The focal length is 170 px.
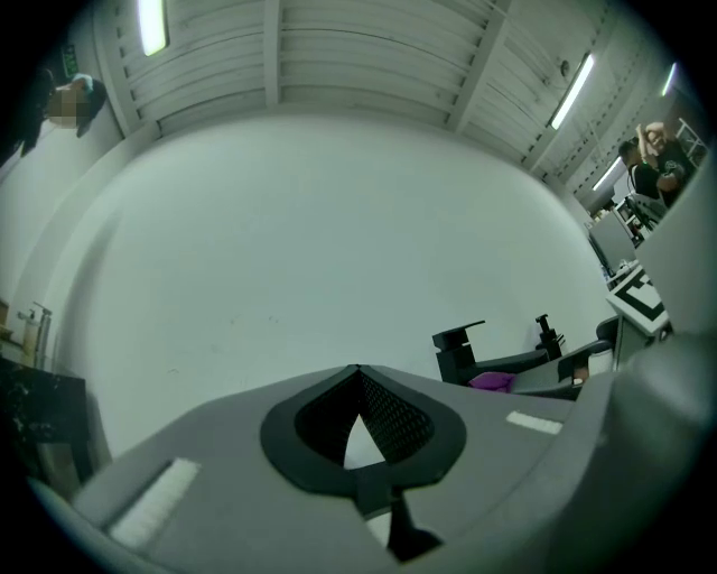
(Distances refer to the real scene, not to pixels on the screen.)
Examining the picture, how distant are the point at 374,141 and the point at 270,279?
0.826 metres

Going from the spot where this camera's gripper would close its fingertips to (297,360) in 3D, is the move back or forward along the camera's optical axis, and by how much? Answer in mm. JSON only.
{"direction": "forward", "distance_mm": 129}

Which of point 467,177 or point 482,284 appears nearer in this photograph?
point 482,284

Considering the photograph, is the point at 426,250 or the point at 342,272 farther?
the point at 426,250

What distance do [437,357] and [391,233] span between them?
11.12 inches

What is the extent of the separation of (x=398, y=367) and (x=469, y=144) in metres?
2.063

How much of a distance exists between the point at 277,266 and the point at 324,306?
123 mm

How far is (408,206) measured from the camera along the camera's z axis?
1.483 ft

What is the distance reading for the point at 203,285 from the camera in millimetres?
255

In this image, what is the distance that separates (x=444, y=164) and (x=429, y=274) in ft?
2.394

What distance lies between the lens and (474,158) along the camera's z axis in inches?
36.76

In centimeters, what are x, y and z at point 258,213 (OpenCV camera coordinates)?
(-24.6, -17.2, 35.4)

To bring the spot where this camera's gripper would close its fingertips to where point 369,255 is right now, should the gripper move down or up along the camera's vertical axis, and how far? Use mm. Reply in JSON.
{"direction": "up", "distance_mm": 116}

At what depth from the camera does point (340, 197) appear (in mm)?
422

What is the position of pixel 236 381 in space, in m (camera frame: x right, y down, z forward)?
(-0.188, 0.148, 0.203)

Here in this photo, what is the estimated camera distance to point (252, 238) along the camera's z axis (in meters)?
0.321

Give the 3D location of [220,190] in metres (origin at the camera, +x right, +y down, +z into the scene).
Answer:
(-0.416, -0.282, 0.378)

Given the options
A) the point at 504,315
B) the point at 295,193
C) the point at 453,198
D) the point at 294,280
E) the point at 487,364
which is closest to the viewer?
the point at 487,364

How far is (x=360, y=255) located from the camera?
1.136 ft

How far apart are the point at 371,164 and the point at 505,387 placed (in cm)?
70.4

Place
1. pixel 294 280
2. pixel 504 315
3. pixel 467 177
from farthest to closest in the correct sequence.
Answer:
pixel 467 177
pixel 504 315
pixel 294 280

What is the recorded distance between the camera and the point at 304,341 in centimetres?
25.4

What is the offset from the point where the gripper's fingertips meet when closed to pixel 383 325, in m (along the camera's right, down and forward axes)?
(0.033, 0.018, 0.178)

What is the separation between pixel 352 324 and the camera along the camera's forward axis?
11.02 inches

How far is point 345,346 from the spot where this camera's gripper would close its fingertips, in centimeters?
16.2

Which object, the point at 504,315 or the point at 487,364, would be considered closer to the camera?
the point at 487,364

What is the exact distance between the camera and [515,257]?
45.8cm
